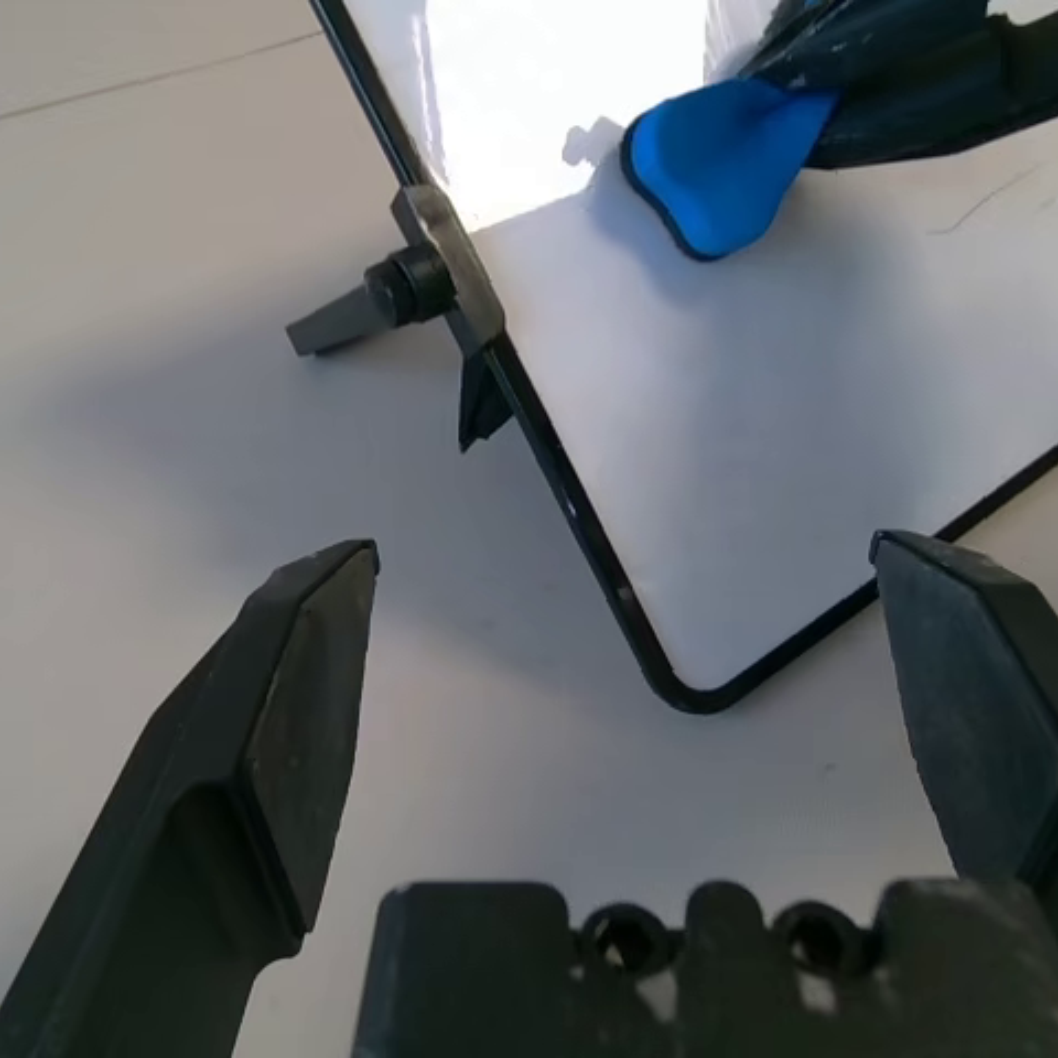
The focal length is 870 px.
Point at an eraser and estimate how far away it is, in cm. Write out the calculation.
Position in the image: (719, 159)
Edge pixels: (669, 230), (753, 79)
Apparent size = √((753 - 669)² + (230 - 79)²) = 173 px
Real size ≈ 1.9 cm
Distance from the camera = focal length × real size / apparent size = 870 × 1.9 / 173 = 9.6 cm
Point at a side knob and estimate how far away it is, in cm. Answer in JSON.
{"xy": [380, 294], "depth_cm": 8.5}
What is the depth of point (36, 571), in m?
0.119
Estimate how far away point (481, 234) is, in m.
0.090
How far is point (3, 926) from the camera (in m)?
0.092
